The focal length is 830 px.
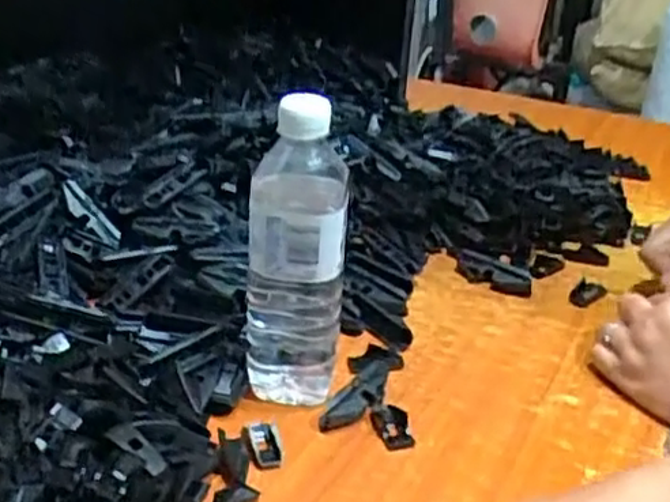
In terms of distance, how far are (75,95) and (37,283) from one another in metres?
0.43

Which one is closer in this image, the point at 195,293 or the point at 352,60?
the point at 195,293

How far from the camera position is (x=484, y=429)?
576 millimetres

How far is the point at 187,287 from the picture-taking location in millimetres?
661

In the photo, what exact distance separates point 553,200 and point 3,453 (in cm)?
63.1

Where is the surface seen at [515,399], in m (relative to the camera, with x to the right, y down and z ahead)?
(0.130, 0.107, 0.608)

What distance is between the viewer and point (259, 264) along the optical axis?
536 millimetres

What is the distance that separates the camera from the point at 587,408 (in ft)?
1.99

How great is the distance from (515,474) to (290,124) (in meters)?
0.26

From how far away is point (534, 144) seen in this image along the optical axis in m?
1.07

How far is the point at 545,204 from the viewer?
2.877ft

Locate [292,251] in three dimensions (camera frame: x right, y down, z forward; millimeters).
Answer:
(-27, 0, 526)

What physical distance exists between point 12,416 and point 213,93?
666 mm

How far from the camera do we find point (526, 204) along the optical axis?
86.8cm

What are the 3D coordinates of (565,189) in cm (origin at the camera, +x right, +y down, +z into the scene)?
(25.4, -6.7, 92.8)

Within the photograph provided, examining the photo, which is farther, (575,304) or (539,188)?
(539,188)

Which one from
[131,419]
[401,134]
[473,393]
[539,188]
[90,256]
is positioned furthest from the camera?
[401,134]

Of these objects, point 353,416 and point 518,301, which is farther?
point 518,301

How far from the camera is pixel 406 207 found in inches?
32.09

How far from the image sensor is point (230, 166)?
2.572ft

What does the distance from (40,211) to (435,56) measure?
7.041 feet

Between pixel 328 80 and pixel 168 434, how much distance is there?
62.1cm

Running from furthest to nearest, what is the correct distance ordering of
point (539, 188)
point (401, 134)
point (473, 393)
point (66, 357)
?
point (401, 134)
point (539, 188)
point (473, 393)
point (66, 357)
